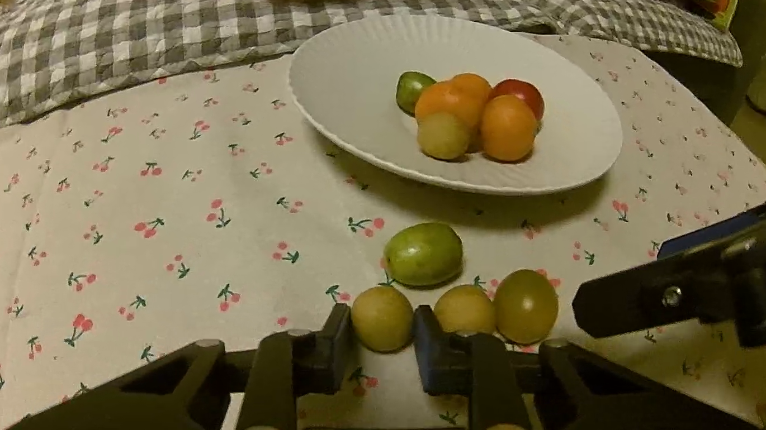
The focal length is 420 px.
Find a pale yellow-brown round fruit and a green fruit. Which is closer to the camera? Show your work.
Pale yellow-brown round fruit: at (381, 311), depth ≈ 14.6 cm
Green fruit: at (424, 256), depth ≈ 17.5 cm
Comparison: 14.6 < 17.5
Answer: pale yellow-brown round fruit
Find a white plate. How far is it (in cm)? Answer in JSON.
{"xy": [343, 74], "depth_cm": 26.5}
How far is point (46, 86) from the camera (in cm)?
24.7
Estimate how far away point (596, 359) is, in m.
0.085
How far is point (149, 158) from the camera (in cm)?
23.1
